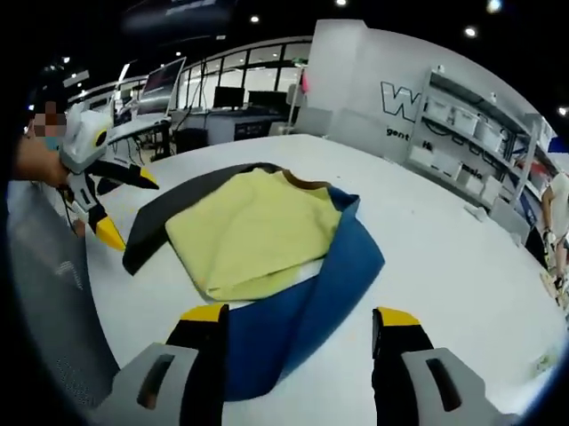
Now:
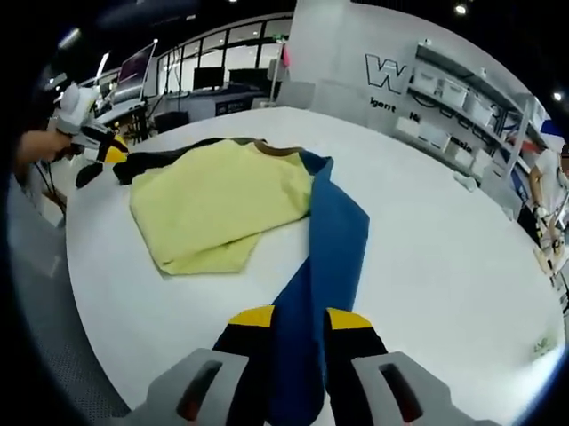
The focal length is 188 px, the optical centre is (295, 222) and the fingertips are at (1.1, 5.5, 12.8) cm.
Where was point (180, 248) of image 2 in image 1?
[225, 276]
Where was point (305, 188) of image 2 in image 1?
[333, 223]
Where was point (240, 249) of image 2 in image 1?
[282, 279]
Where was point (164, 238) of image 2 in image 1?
[209, 267]
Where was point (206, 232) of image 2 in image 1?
[249, 263]
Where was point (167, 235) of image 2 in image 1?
[211, 265]
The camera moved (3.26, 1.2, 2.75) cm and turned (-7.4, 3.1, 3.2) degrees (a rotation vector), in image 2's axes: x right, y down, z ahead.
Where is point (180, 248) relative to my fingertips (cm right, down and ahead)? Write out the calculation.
Same point in image 1: (225, 276)
Lens distortion: too large to triangulate
Depth by eye ≈ 16.3 cm
Right of the camera ≈ -11.5 cm
Down from the camera ≈ 2.6 cm
From the fingertips = (right, down, depth) − fingertips = (-11.5, 2.6, 16.3) − (1.1, 5.5, 12.8) = (-12.6, -2.9, 3.5) cm
If I closed now, would that point be between the fingertips? no
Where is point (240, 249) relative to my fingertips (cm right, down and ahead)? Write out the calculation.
Same point in image 1: (282, 279)
Lens distortion: small
Without the rotation = (282, 279) rotated by (7.4, -3.1, -3.2) degrees = (275, 254)
Parallax in x = 275 − 240 = 35 px
Pixels from centre = 275 − 295 = -20 px
Depth = (focal length × move right − pixels from centre × move ahead) ÷ parallax = (188 × 3.26 − (-20) × 2.75) ÷ 35 = (612.88 − (-55)) ÷ 35 = 667.88 ÷ 35 = 19.1 cm
Right of the camera ≈ -5.8 cm
Down from the camera ≈ 2.9 cm
From the fingertips = (right, down, depth) − fingertips = (-5.8, 2.9, 19.1) − (1.1, 5.5, 12.8) = (-6.9, -2.6, 6.3) cm
If I closed now, would that point be between the fingertips? no
